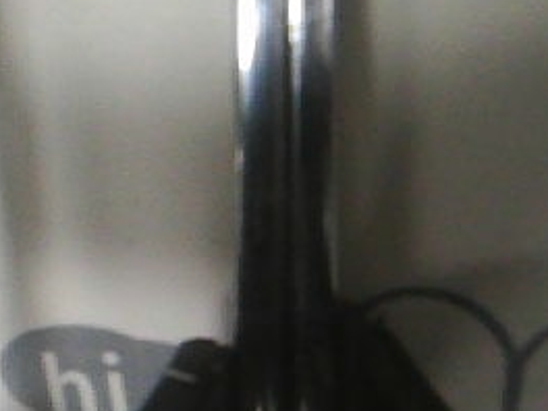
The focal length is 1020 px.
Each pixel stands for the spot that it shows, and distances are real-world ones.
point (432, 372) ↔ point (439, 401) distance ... 0.032m
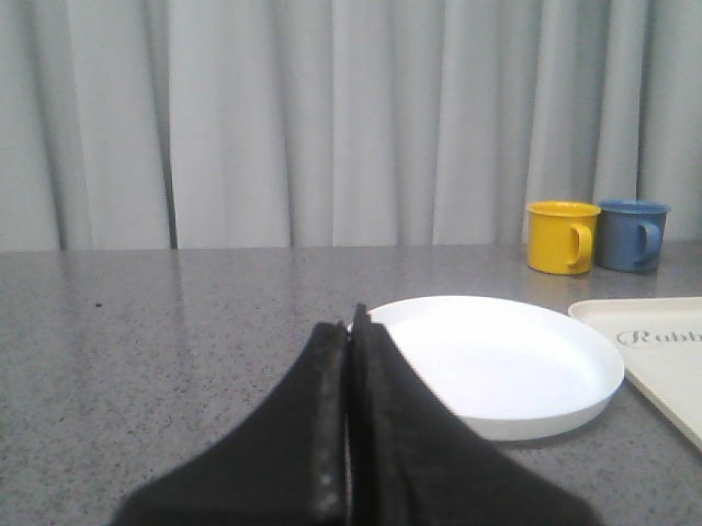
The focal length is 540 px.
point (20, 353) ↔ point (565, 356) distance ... 0.413m
